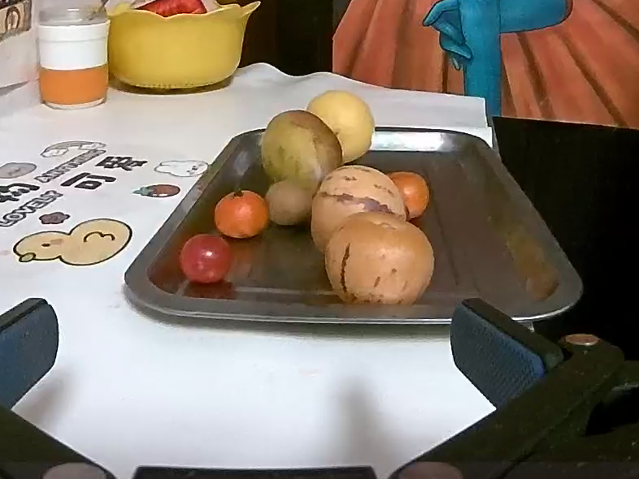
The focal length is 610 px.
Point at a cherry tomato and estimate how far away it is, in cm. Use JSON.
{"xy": [205, 256], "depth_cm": 28.2}
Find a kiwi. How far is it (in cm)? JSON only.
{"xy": [289, 201], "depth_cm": 34.6}
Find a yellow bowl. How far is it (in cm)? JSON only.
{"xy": [185, 45], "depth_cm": 68.8}
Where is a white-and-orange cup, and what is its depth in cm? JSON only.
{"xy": [74, 58], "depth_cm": 63.4}
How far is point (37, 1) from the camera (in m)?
0.65
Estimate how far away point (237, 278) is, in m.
0.29
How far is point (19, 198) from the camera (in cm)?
39.1
